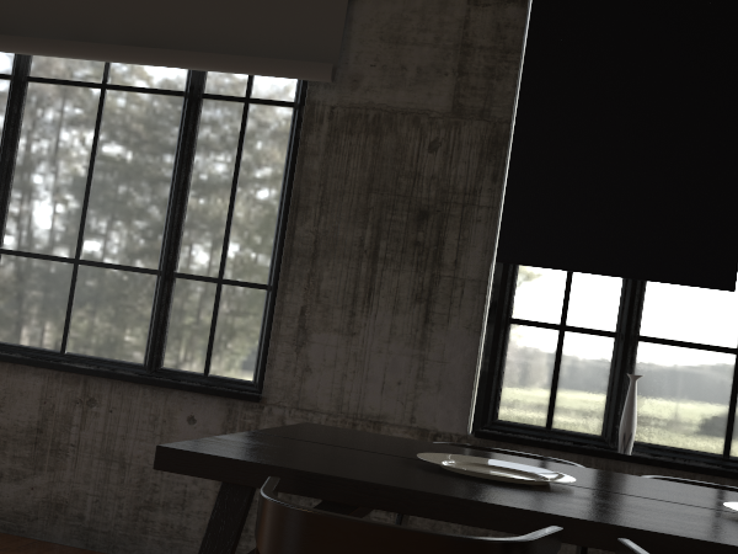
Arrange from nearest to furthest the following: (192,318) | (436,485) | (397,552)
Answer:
(397,552) < (436,485) < (192,318)

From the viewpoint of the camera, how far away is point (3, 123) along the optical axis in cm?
653

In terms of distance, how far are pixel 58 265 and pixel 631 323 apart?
327 centimetres

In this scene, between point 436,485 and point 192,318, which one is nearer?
point 436,485

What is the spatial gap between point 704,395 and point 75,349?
349cm

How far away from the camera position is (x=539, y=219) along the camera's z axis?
5.72 meters

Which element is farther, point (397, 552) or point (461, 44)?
point (461, 44)

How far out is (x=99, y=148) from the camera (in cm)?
638

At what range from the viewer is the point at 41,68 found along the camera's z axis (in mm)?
6505

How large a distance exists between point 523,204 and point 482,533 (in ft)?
5.66

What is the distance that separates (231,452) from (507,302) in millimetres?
2903

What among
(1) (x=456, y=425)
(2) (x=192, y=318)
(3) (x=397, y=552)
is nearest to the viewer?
(3) (x=397, y=552)

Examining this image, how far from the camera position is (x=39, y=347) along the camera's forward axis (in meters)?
6.35

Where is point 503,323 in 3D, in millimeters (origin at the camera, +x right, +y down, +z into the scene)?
(714, 245, 5775)

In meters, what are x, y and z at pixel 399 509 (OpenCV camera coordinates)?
(0.08, 0.62, 2.89)

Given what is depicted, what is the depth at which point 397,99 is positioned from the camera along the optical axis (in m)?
5.92

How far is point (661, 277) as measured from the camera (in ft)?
18.3

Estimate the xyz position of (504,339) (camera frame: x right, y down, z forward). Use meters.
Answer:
(0.72, 0.33, 5.77)

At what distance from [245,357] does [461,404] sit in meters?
1.26

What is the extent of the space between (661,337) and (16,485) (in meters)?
3.67

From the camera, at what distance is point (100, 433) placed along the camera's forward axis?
6.11 meters

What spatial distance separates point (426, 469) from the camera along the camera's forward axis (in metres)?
3.43

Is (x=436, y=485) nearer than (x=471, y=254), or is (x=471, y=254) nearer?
(x=436, y=485)
